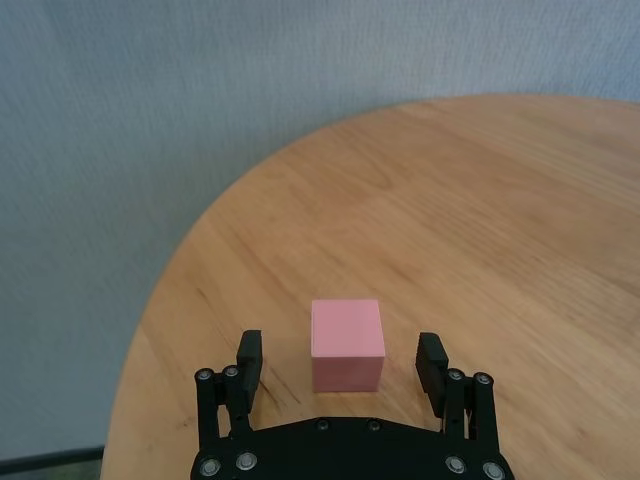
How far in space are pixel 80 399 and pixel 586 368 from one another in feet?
2.637

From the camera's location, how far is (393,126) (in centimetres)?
37.4

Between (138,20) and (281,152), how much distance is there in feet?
0.551

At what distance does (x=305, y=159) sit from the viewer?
333 millimetres

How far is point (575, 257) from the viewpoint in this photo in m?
0.241

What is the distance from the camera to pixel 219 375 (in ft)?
0.503

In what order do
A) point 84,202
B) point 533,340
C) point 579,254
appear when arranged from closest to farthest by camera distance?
point 533,340, point 579,254, point 84,202

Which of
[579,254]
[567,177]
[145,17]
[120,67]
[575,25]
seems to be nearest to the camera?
[579,254]

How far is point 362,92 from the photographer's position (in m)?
0.407

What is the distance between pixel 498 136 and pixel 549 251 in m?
0.153

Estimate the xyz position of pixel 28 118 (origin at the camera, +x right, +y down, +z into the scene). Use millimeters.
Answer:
(-279, -122, 377)

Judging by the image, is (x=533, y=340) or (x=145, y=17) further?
(x=145, y=17)

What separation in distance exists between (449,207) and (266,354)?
0.553ft

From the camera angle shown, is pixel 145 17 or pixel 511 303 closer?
pixel 511 303

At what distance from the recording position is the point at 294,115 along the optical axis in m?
0.414

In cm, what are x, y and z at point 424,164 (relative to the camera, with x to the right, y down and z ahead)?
(9.0, -6.6, 32.4)

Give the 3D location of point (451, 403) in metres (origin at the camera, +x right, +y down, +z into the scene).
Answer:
(0.047, 0.055, 0.135)

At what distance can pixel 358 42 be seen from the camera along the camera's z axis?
374 millimetres

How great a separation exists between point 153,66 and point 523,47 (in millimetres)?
369

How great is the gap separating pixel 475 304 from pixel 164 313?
171 millimetres

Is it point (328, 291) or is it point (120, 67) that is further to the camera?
point (120, 67)

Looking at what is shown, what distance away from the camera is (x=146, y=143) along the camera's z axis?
41.1cm

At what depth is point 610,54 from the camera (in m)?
0.418
